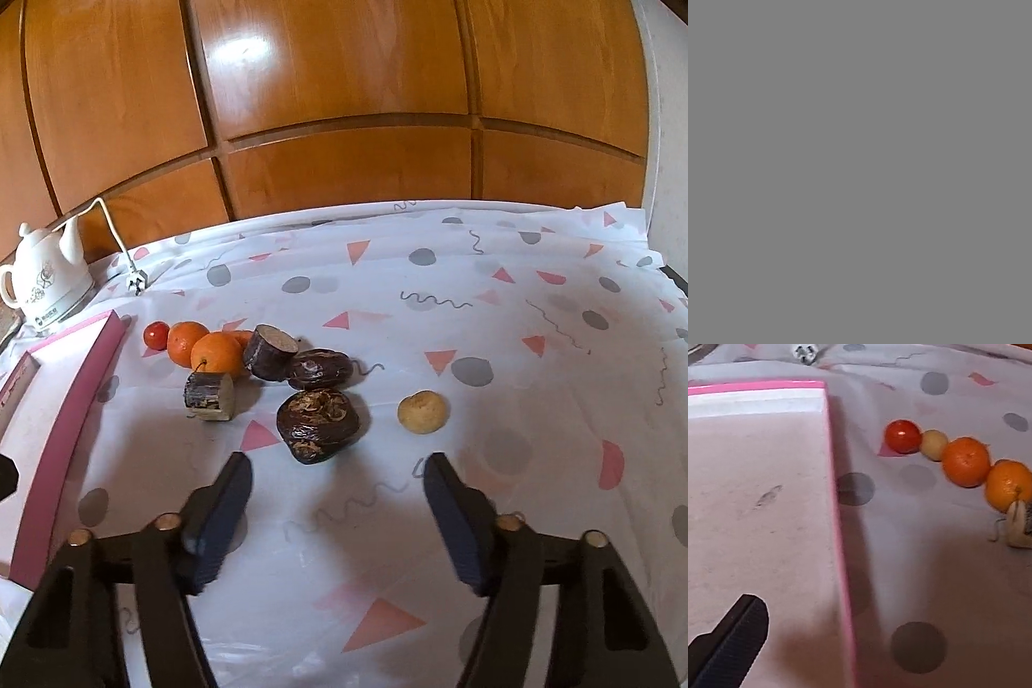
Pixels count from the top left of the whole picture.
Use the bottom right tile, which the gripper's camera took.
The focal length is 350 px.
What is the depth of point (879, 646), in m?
0.174
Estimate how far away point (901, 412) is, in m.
0.333
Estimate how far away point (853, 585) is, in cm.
19.7
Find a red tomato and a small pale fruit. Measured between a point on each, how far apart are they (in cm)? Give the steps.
Red tomato: pixel (903, 436), depth ≈ 28.4 cm
Small pale fruit: pixel (934, 443), depth ≈ 28.7 cm
Difference across the image ≈ 2.6 cm
Depth difference = 28.7 - 28.4 = 0.3 cm
Total distance = sqrt(difference across the image^2 + depth difference^2) = sqrt(2.6^2 + 0.3^2) = 2.6 cm
